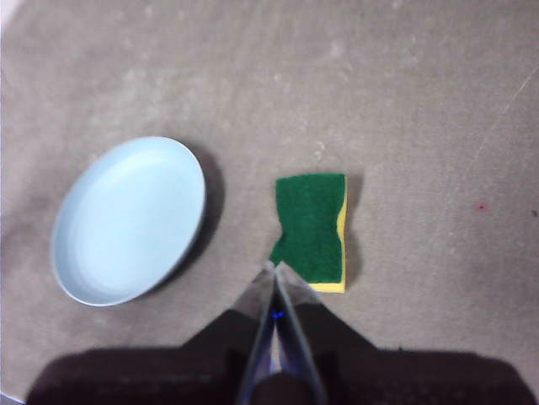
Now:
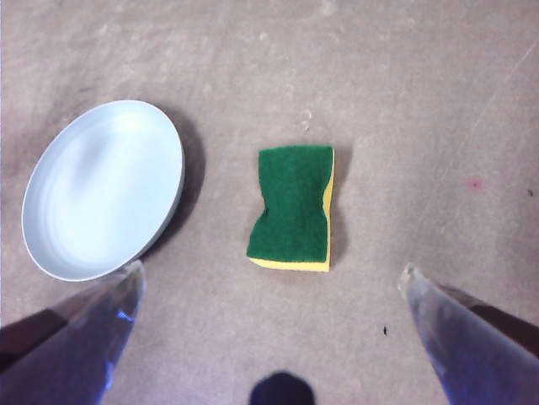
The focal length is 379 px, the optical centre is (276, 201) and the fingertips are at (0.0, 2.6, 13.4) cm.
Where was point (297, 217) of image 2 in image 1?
[313, 241]
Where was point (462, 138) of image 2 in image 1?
[467, 164]
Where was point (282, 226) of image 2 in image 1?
[299, 249]
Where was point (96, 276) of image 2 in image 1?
[122, 301]
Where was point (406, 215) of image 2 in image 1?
[417, 237]
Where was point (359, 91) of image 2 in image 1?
[368, 123]
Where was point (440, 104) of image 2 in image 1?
[445, 133]
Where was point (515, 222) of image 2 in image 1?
[521, 241]
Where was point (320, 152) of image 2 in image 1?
[333, 179]
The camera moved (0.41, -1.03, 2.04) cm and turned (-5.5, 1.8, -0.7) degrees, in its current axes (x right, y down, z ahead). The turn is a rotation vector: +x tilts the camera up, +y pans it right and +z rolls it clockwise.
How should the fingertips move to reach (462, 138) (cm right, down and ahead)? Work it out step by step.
Same point in image 1: (467, 164)
Lens distortion: small
With the camera's turn undone = (467, 164) rotated by (5.5, -1.8, 0.7) degrees = (455, 130)
Shift in y = 130 - 138 = -8 px, too small to triangulate
Depth ~ 30.9 cm
Right of the camera = (x - centre x) * depth / focal length = (462 - 276) * 30.9 / 379 = 15.2 cm
Down from the camera = (y - centre y) * depth / focal length = (138 - 201) * 30.9 / 379 = -5.1 cm
From the fingertips = (right, down, depth) - fingertips = (15.2, -5.1, 30.9) - (0.0, 2.6, 13.4) = (15.2, -7.7, 17.5) cm
Between the fingers? no
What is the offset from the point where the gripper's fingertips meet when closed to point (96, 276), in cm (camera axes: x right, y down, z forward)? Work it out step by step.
Same point in image 1: (122, 301)
Lens distortion: small
With the camera's turn undone = (122, 301) rotated by (5.5, -1.8, 0.7) degrees = (110, 262)
Shift in x = 110 - 96 = 14 px
Pixels from centre = 110 - 276 = -166 px
Depth = (focal length * move right - pixels from centre * move ahead) / shift = (379 * 0.41 - (-166) * 2.04) / 14 = (155.39 - (-338.64)) / 14 = 494.03 / 14 = 35.3 cm
Right of the camera ~ -16.6 cm
Down from the camera ~ 6.9 cm
From the fingertips = (right, down, depth) - fingertips = (-16.6, 6.9, 35.3) - (0.0, 2.6, 13.4) = (-16.6, 4.3, 21.9) cm
Between the fingers? no
